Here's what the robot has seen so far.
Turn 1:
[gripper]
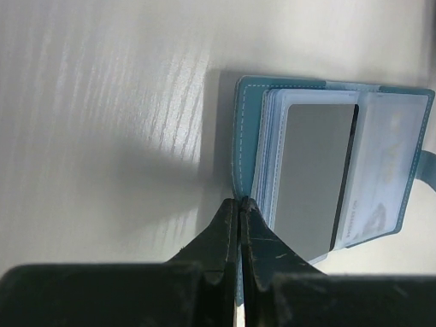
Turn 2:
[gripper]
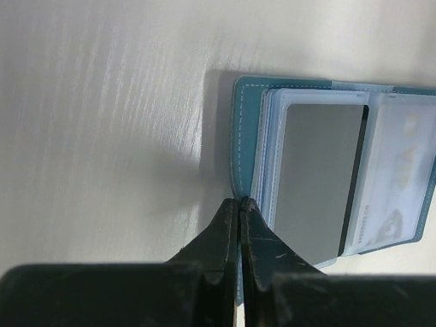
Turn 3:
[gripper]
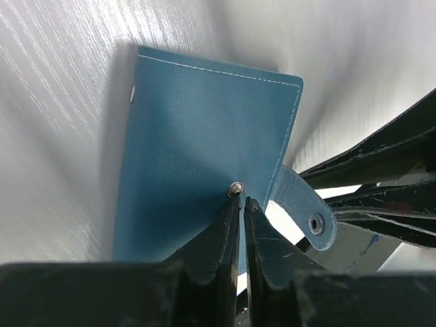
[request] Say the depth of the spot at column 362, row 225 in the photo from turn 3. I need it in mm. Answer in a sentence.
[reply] Along the camera's viewing axis, the spot at column 362, row 225 in the photo from turn 3 is 176 millimetres out.
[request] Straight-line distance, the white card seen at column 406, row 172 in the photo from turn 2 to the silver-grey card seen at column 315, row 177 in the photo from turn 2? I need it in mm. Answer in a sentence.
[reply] The direct distance between the white card seen at column 406, row 172 in the photo from turn 2 and the silver-grey card seen at column 315, row 177 in the photo from turn 2 works out to 70 millimetres.
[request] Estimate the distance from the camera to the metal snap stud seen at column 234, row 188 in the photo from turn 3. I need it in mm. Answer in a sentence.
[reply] The depth of the metal snap stud seen at column 234, row 188 in the photo from turn 3 is 147 millimetres.
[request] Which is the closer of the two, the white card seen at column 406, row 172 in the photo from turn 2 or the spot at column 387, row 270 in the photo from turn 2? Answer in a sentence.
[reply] Of the white card seen at column 406, row 172 in the photo from turn 2 and the spot at column 387, row 270 in the photo from turn 2, the camera is closer to the white card seen at column 406, row 172 in the photo from turn 2.
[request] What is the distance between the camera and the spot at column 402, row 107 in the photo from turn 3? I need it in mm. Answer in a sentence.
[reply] The camera depth at the spot at column 402, row 107 in the photo from turn 3 is 245 millimetres.
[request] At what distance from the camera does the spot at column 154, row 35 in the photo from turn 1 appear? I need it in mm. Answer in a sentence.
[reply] Relative to the camera, the spot at column 154, row 35 in the photo from turn 1 sits at a depth of 122 millimetres.
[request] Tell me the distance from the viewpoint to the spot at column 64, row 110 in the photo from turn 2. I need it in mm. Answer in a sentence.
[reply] Relative to the camera, the spot at column 64, row 110 in the photo from turn 2 sits at a depth of 122 millimetres.
